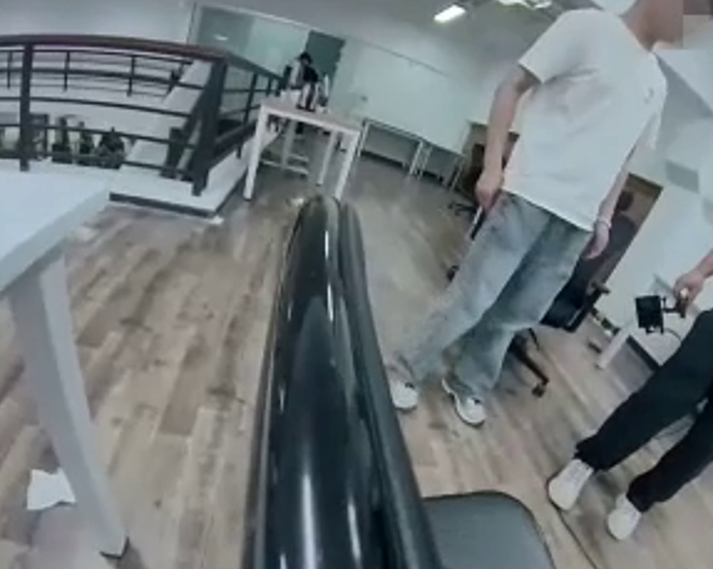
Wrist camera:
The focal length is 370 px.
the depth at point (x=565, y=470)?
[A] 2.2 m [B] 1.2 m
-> B
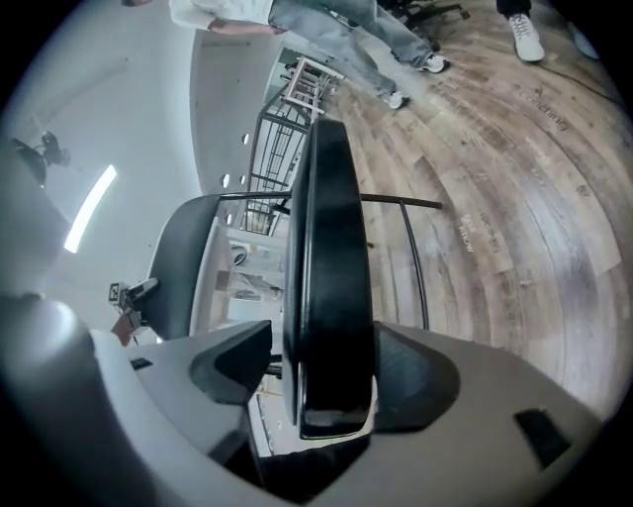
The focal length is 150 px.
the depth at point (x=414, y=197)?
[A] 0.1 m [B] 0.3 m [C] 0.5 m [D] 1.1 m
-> C
